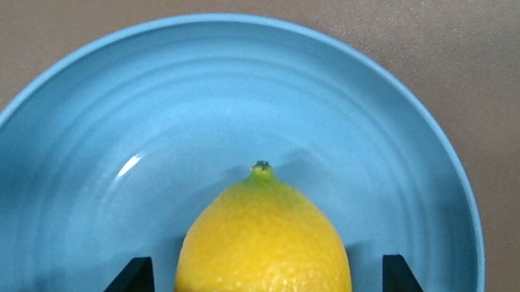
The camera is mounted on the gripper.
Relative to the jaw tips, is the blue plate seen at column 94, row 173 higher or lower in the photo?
higher

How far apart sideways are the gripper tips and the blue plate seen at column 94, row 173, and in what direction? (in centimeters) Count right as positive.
-6.6

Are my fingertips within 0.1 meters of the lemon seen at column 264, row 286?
yep

